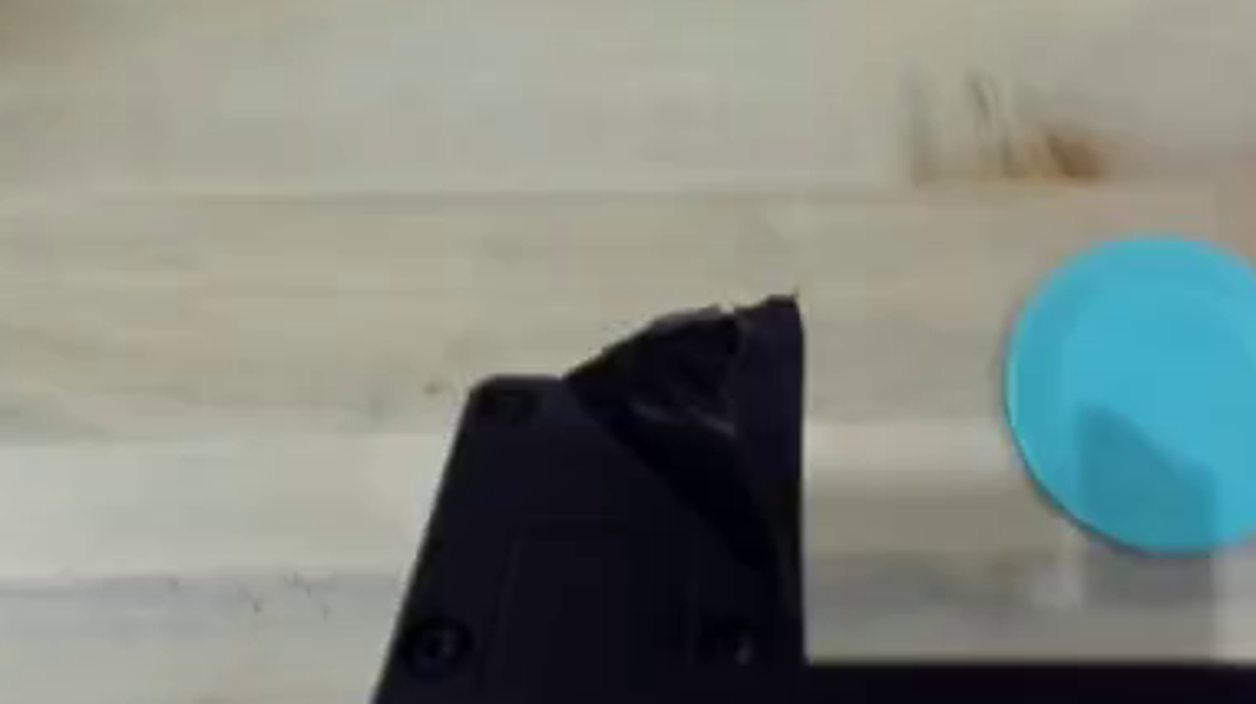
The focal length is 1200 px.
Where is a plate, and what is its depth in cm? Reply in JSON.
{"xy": [1161, 358], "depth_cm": 44.0}
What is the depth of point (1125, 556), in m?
0.425
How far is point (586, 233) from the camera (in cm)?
45.1
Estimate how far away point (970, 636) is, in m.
0.418
